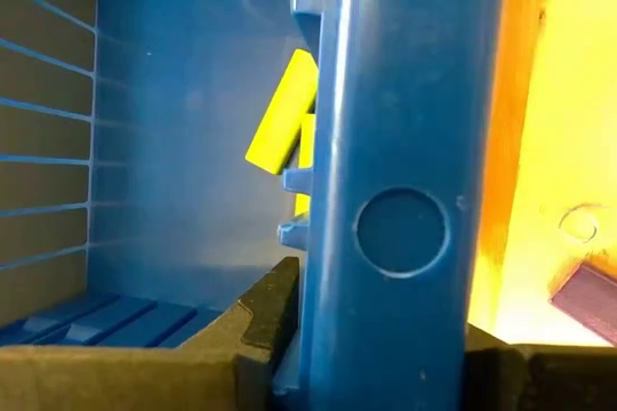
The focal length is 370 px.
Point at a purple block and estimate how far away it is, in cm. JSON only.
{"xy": [595, 300], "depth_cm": 16.3}
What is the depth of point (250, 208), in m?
0.277
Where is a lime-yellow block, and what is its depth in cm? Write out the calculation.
Pixel: (275, 136)
Edge pixels: (270, 103), (302, 118)
Size in pixels = √((302 - 270)² + (118 - 103)²) = 35 px
Real size ≈ 2.5 cm
Distance = focal length × real size / size in pixels = 370 × 2.5 / 35 = 26.4 cm
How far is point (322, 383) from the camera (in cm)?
5.2
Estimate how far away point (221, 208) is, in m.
0.284
